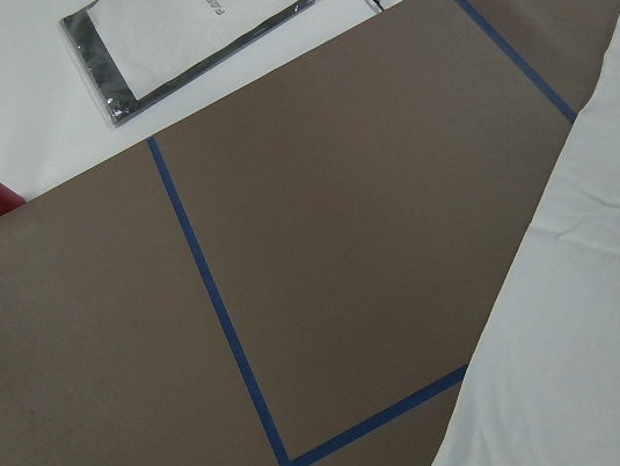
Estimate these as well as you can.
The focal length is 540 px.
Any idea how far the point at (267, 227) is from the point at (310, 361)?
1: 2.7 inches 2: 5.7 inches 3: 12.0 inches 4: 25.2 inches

2

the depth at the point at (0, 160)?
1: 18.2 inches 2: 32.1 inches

2

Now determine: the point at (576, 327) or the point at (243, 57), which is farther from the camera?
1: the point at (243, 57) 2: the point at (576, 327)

1

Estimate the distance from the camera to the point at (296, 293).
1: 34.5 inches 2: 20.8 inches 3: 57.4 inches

2

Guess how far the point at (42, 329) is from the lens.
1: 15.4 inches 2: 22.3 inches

2

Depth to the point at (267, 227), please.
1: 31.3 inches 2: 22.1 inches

2

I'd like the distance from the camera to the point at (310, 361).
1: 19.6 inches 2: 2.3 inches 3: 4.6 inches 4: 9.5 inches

1

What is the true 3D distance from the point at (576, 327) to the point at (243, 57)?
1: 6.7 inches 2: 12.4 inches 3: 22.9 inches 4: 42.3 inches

3

